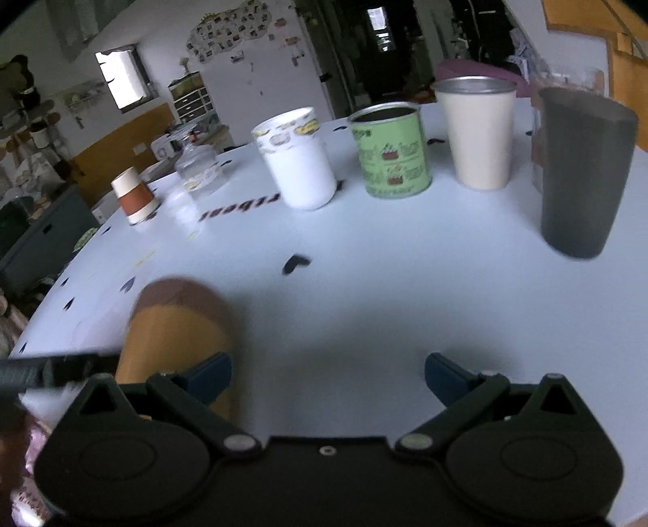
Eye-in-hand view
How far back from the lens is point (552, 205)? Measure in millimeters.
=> 156
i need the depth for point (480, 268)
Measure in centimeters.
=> 18.3
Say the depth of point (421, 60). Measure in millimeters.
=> 2525
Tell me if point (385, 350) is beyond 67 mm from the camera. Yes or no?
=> Yes
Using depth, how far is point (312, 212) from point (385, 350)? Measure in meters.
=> 0.178
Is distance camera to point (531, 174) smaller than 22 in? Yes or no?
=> Yes
